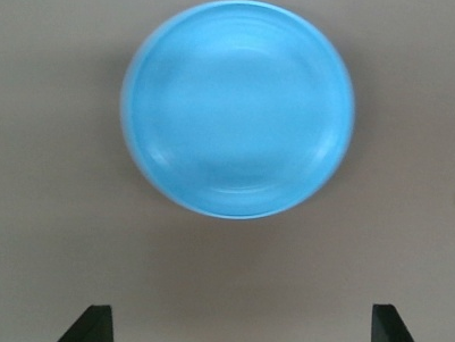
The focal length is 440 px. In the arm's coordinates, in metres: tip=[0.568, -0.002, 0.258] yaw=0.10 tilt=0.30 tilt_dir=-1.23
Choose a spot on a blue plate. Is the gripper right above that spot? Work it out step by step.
Blue plate: at (238, 97)
Going straight down, the gripper lands at: (238, 115)
Offset right in the picture ≈ 0.002 m
Offset up in the picture ≈ 0.017 m
Picture right, in the arm's axes = (cos(yaw), sin(yaw)) = (cos(0.10), sin(0.10)) = (0.995, 0.100)
Picture up, in the arm's axes = (-sin(yaw), cos(yaw)) = (-0.100, 0.995)
Move = offset right * picture right + offset up * picture up = 0.002 * (0.995, 0.100) + 0.017 * (-0.100, 0.995) = (0.000, 0.017) m
Goal = tip + move = (0.568, -0.002) + (0.000, 0.017) = (0.568, 0.015) m
Length of the move = sqrt(0.000^2 + 0.017^2) = 0.017 m
Lined up (within 0.02 m)? 0.017 < 0.02, so yes
